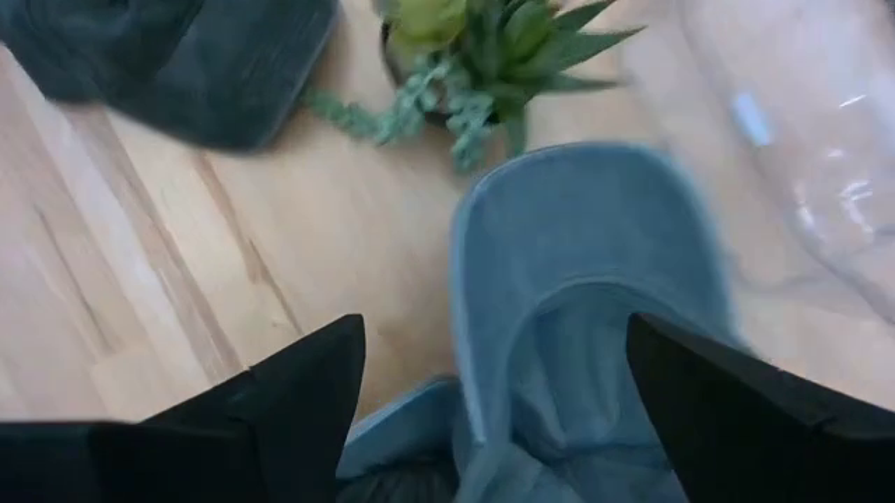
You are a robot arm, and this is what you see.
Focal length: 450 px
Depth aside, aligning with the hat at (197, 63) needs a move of 169 mm to the left and 69 mm up.
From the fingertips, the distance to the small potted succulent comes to 172 mm.
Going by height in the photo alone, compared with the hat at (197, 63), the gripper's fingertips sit lower.
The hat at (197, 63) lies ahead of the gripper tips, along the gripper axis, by 209 mm.
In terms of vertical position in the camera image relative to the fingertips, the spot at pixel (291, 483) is further down.
